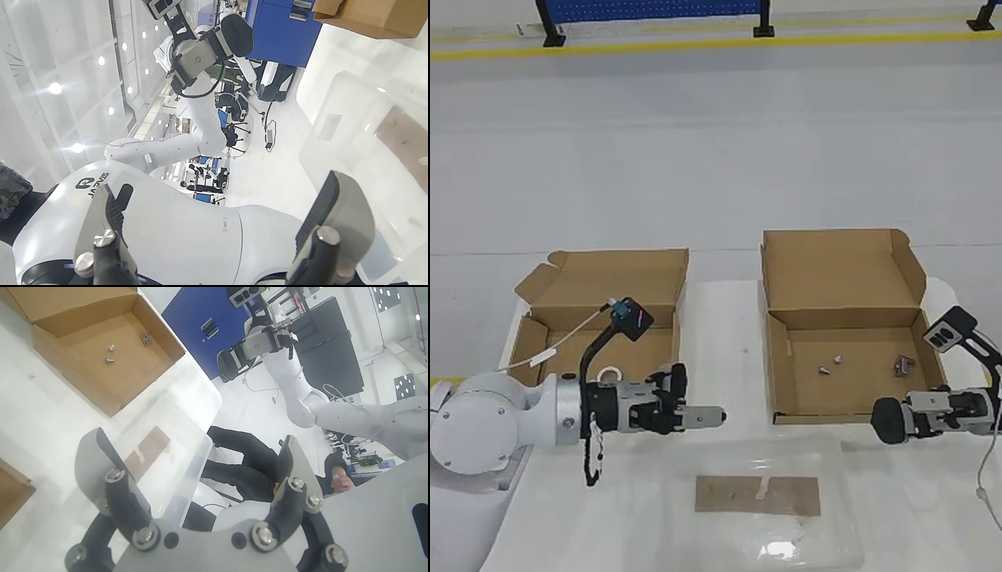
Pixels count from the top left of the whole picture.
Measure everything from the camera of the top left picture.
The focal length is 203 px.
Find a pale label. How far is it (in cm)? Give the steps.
Location: (330, 121)
Edges: (323, 140), (335, 114)
Span in pixels = √((335 - 323)² + (140 - 114)²) = 29 px
True span ≈ 5.9 cm
Depth = focal length · true span / span in pixels = 203 · 5.9 / 29 = 41.3 cm
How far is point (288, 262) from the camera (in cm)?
44.3
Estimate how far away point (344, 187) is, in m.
0.09
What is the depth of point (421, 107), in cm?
29.3
